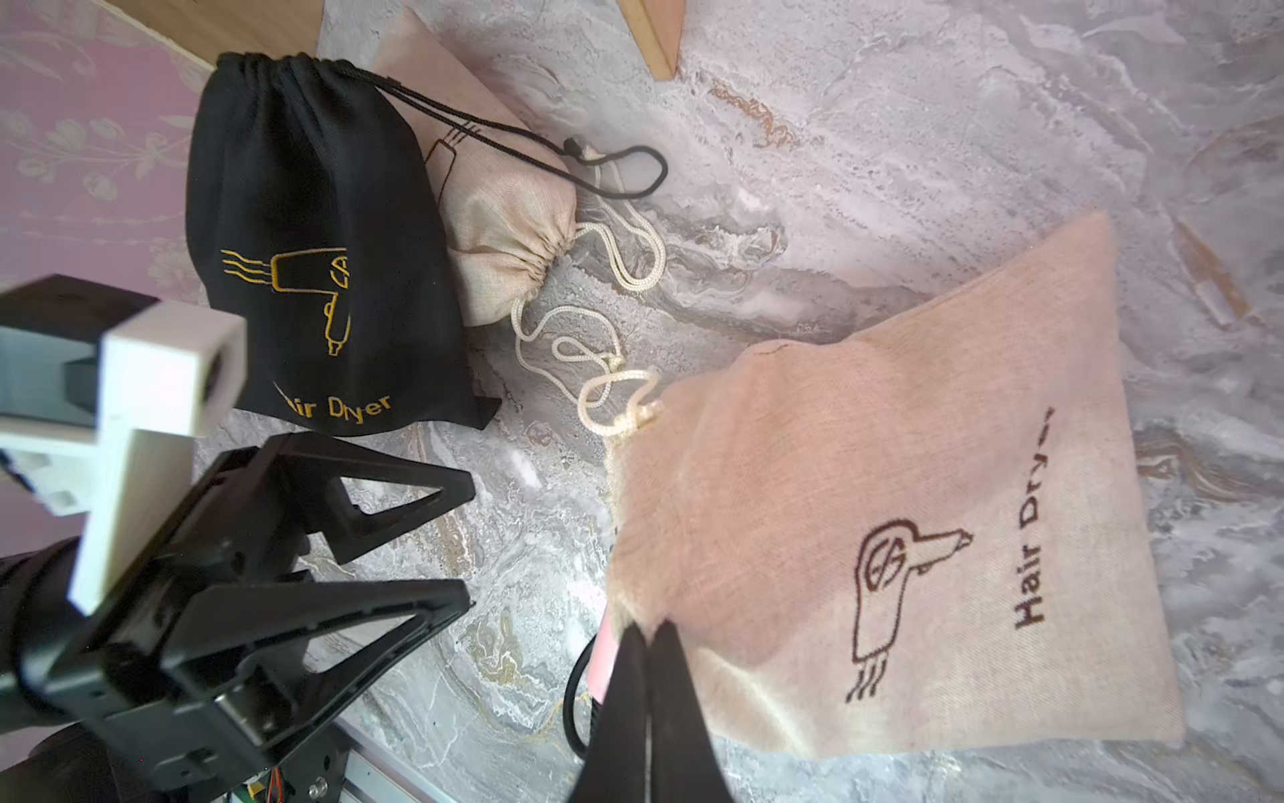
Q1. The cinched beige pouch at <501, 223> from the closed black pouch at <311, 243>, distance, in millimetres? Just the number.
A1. 107

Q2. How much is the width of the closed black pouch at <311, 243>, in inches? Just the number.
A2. 5.4

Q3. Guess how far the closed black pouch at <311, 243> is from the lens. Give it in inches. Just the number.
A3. 10.2

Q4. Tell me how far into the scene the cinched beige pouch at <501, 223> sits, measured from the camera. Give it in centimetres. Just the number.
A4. 27.8

